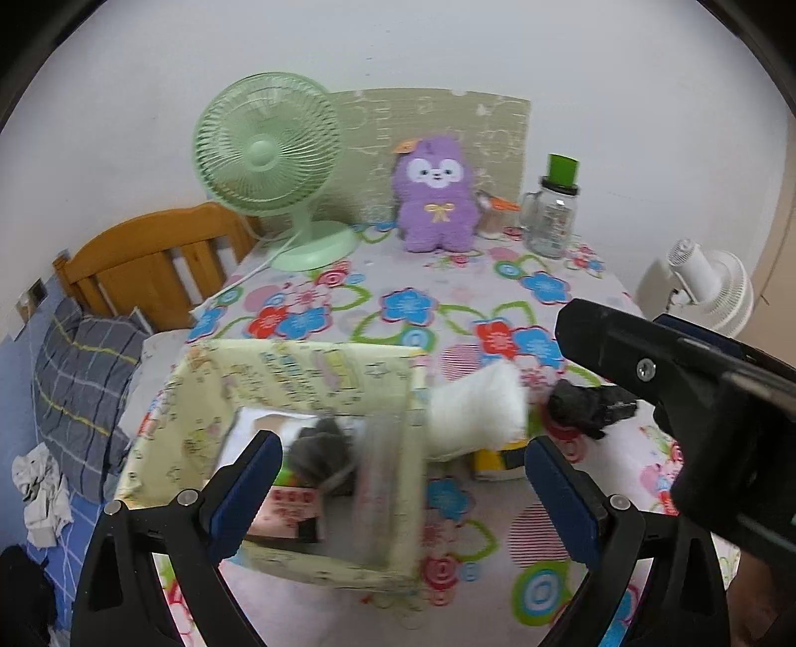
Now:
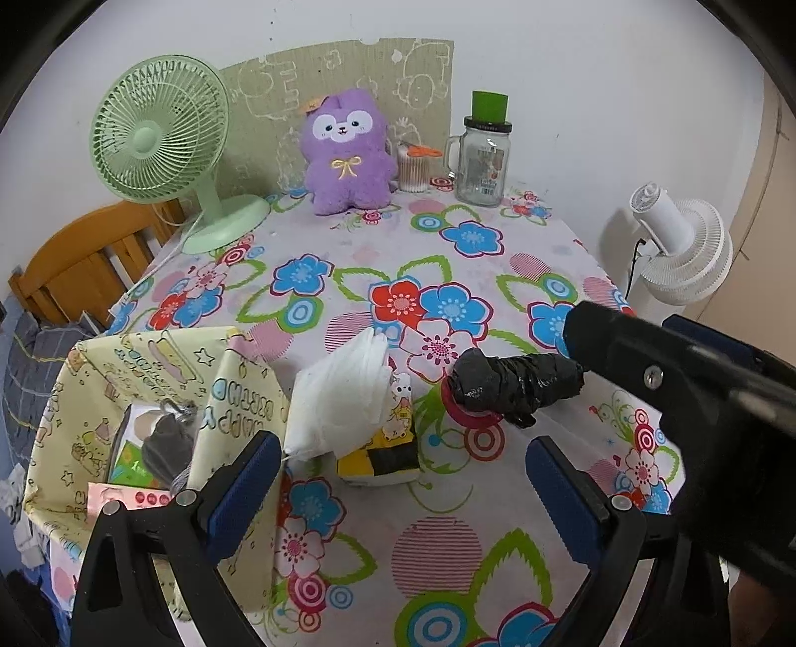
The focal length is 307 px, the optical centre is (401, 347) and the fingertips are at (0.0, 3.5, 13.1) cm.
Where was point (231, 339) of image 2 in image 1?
[417, 358]
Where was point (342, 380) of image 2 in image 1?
[488, 398]
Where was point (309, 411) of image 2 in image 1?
[452, 422]
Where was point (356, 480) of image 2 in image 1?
[486, 475]
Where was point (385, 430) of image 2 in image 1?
[509, 437]
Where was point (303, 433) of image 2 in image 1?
[447, 440]
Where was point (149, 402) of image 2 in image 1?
[273, 406]
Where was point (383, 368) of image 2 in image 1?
[518, 391]
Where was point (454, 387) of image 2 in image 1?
[554, 407]
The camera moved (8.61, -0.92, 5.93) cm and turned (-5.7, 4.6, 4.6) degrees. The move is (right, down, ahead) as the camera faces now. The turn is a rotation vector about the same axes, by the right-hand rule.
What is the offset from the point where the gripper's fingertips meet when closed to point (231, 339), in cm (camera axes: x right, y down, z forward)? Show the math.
Match in image 1: (417, 358)
Lens distortion: too large to triangulate
Depth by eye: about 14.5 cm
Right of the camera: about -9.0 cm
Down from the camera: about -0.4 cm
From the fingertips = (right, down, depth) - fingertips = (-9.0, -0.4, 14.5) - (0.0, 3.5, 13.1) = (-9.0, -3.9, 1.4) cm
Between the fingers? no
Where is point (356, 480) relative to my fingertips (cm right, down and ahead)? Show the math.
Match in image 1: (486, 475)
Lens distortion: too large to triangulate
Depth by eye: about 17.8 cm
Right of the camera: about -2.8 cm
Down from the camera: about 8.3 cm
From the fingertips = (right, down, depth) - fingertips = (-2.8, 8.3, 17.8) - (0.0, 3.5, 13.1) = (-2.8, 4.8, 4.7) cm
Between the fingers? no
